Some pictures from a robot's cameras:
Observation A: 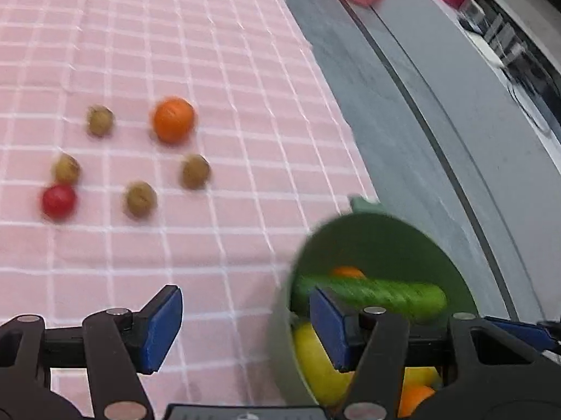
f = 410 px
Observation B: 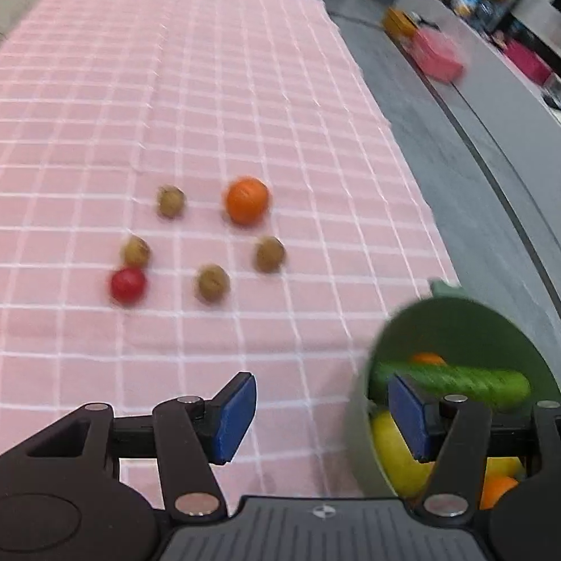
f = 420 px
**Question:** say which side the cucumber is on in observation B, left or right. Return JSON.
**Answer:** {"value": "right"}

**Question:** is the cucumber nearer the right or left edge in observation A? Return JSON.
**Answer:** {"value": "right"}

